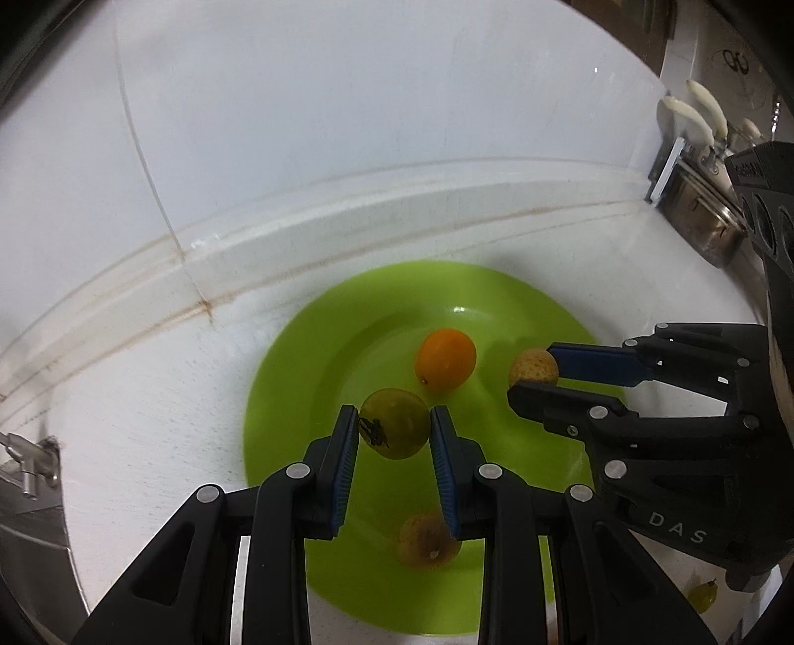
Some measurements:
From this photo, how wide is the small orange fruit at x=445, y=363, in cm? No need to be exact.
3
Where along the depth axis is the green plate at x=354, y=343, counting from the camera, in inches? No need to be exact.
7
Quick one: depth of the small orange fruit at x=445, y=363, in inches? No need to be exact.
6
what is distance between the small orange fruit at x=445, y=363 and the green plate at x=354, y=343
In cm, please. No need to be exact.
5
